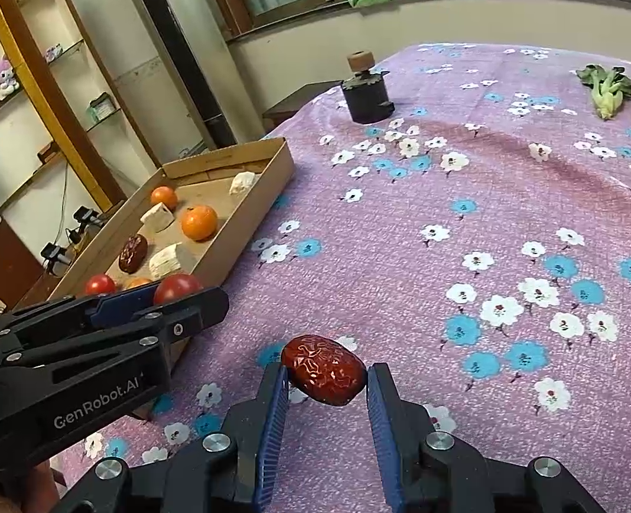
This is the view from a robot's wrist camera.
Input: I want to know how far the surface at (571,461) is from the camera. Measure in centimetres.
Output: 11.6 centimetres from the camera.
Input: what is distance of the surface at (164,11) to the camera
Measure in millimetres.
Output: I'd say 1426 millimetres.
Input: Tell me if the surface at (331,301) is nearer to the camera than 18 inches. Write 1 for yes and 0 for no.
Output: 1
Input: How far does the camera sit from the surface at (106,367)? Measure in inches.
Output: Somewhere near 3.5 inches.
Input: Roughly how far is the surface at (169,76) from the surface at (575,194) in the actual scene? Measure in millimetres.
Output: Straight line: 2256 millimetres.
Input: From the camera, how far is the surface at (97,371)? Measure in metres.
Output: It's about 0.087 metres away.
